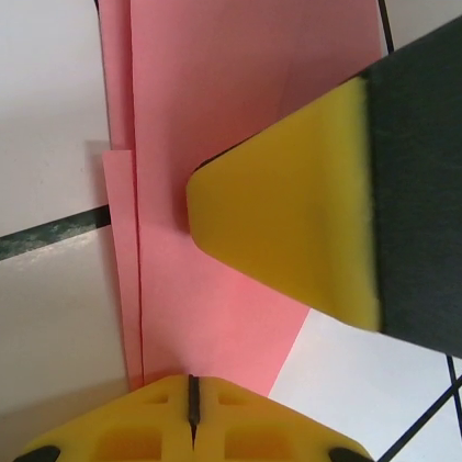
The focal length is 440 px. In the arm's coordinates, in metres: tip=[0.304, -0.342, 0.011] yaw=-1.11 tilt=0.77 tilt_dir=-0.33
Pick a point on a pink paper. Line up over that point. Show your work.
Pink paper: at (235, 51)
Going straight down, the gripper lands at: (183, 394)
Error right in the image ≈ 0.013 m
Error up in the image ≈ 0.081 m
Image right, in the arm's axes = (cos(yaw), sin(yaw)) = (cos(-1.11), sin(-1.11)) = (0.445, -0.896)
Image up, in the arm's axes = (-sin(yaw), cos(yaw)) = (0.896, 0.445)
Move = error right · image right + error up · image up = 0.013 · (0.445, -0.896) + 0.081 · (0.896, 0.445) = (0.078, 0.024) m
Goal = tip + move = (0.304, -0.342) + (0.078, 0.024) = (0.382, -0.318) m
Distance to move = √(0.078² + 0.024²) = 0.082 m
Lined up to begin with (within 0.02 m)? 0.082 ≥ 0.02, so no
